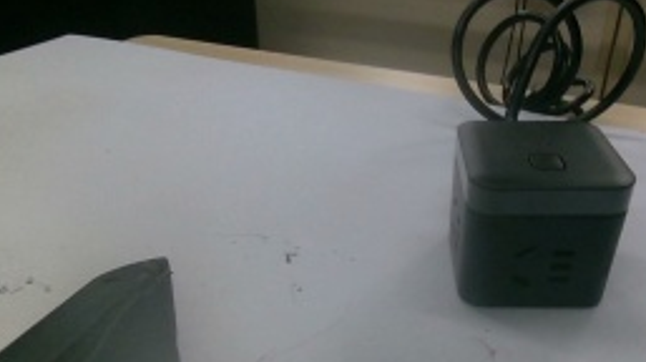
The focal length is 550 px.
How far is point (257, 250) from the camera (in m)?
0.258
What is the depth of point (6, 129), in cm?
39.2
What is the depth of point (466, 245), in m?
0.209
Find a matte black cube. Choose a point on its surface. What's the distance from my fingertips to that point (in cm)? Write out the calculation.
Where the fingertips would meet: at (409, 277), depth ≈ 11.2 cm
Matte black cube: at (541, 177), depth ≈ 19.2 cm
Forward = object depth - fingertip depth = 19.2 - 11.2 = 8.0 cm
Right of the fingertips ≈ 5.3 cm
Down from the fingertips ≈ -3.1 cm
Straight-line distance = √(forward² + right² + down²) = √(8.0² + 5.3² + (-3.1)²) = 10.1 cm
